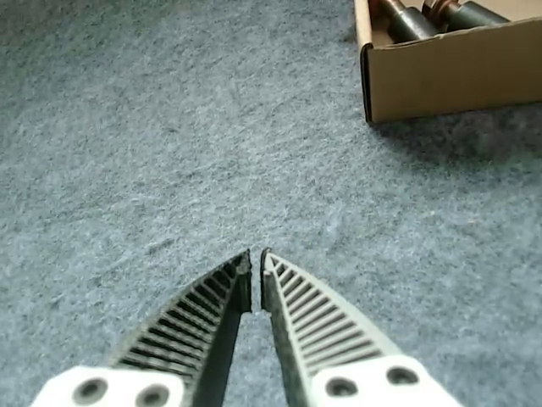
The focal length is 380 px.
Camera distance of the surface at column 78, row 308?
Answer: 200 mm
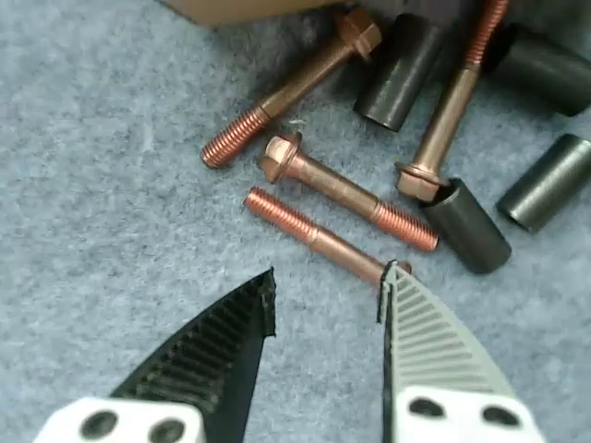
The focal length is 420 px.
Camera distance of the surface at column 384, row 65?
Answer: 136 mm
